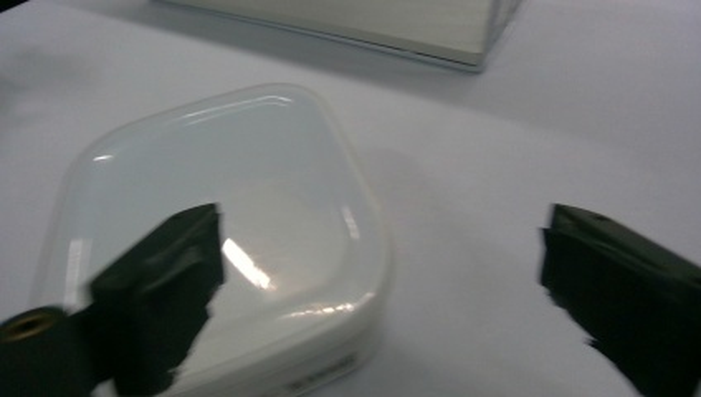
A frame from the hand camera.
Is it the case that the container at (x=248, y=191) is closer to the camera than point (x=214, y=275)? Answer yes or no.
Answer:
no
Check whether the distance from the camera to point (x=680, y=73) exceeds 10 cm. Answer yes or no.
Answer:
yes
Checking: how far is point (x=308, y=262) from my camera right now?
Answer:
about 18.7 cm
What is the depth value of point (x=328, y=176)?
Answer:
about 22.2 cm
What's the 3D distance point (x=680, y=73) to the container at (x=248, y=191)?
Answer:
about 30.0 cm
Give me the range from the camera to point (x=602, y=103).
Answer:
about 23.5 cm
